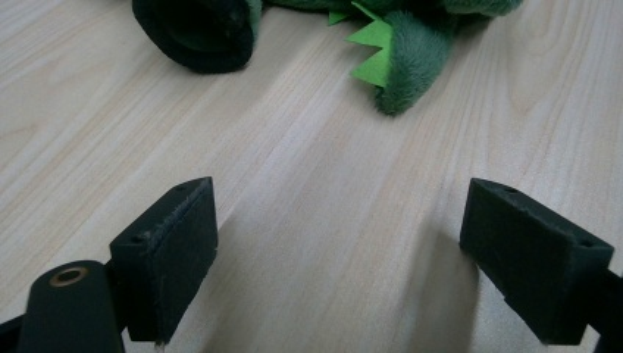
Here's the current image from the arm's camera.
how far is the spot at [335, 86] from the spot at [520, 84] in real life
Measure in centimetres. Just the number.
8.1
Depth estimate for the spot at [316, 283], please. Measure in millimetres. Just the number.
98
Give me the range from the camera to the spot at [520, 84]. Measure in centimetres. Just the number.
13.7
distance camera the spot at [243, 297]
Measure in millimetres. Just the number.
96
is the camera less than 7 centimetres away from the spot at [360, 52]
no
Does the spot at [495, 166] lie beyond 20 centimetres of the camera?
no
